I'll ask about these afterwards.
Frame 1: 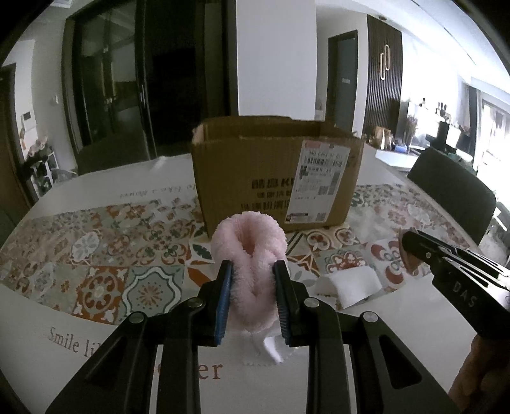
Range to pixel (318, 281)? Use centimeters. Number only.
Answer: 21.3
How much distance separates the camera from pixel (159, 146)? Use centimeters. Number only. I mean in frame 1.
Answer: 148.4
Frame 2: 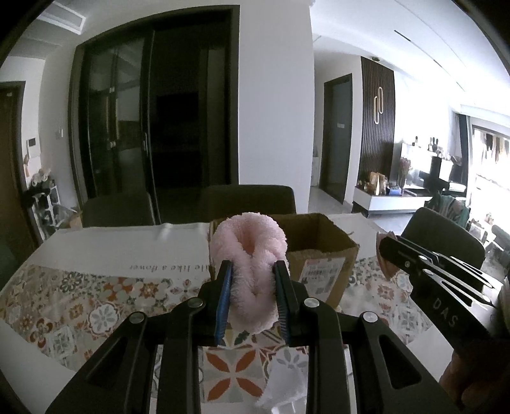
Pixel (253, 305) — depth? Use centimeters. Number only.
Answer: 10.6
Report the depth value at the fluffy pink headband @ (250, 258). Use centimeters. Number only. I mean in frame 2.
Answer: 12.1
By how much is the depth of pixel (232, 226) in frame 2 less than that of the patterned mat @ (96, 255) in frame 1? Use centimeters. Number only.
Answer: 11.7
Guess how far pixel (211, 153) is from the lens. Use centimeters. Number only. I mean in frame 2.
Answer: 153.6
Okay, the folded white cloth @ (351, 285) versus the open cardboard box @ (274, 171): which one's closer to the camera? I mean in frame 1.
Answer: folded white cloth
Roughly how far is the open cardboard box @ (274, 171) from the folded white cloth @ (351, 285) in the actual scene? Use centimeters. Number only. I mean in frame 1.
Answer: 16.4
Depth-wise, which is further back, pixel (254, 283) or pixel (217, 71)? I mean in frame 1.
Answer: pixel (217, 71)
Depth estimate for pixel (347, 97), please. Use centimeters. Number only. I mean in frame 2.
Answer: 237.8
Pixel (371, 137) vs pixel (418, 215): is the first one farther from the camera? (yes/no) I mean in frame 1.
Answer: yes
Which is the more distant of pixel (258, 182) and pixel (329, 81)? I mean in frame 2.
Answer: pixel (329, 81)
